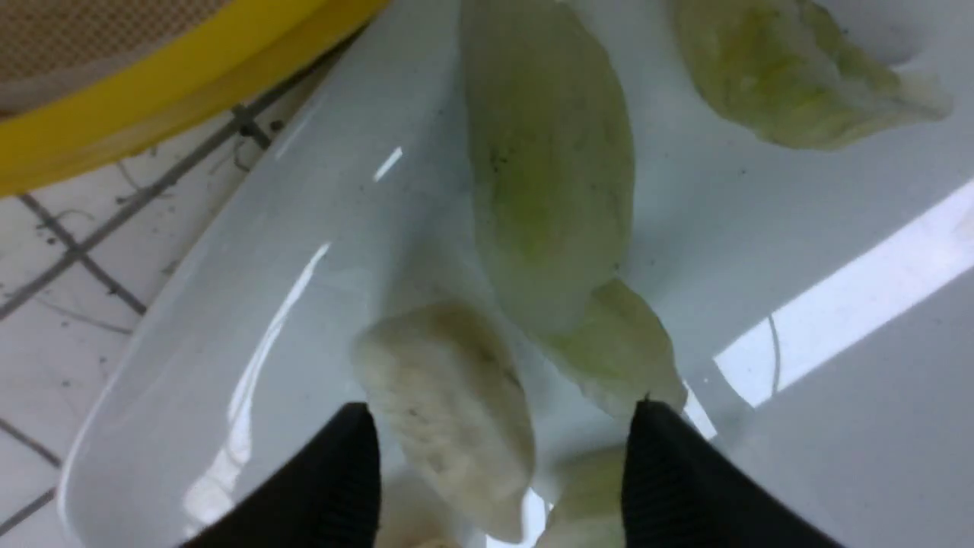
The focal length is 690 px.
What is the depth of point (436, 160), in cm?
13.6
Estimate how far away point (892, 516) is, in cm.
19.4
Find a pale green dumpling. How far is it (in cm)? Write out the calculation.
Pixel: (552, 160)
Endpoints: (473, 168), (633, 157)
Apparent size = sqrt((633 - 473)^2 + (168 - 157)^2) = 160 px
True size: about 3.0 cm
Depth = focal length * true size / apparent size = 690 * 3.0 / 160 = 12.9 cm
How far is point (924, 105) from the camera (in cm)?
13.1
